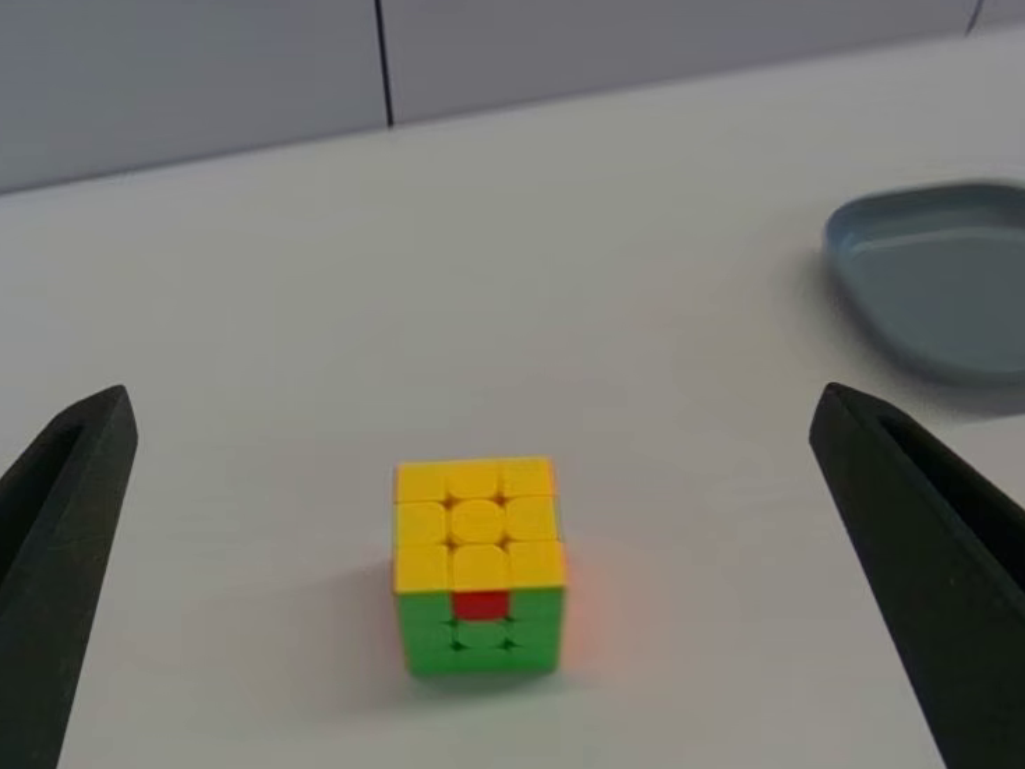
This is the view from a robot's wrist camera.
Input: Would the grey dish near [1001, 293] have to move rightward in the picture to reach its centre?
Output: No
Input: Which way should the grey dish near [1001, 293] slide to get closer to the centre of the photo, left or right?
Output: Left
